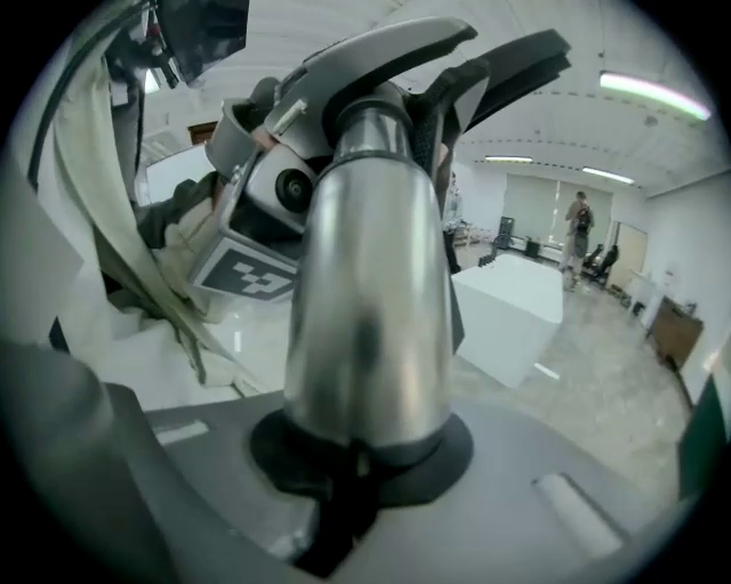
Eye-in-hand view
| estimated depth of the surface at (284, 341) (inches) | 51 |
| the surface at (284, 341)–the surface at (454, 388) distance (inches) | 51 |
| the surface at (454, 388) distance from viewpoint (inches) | 37 |
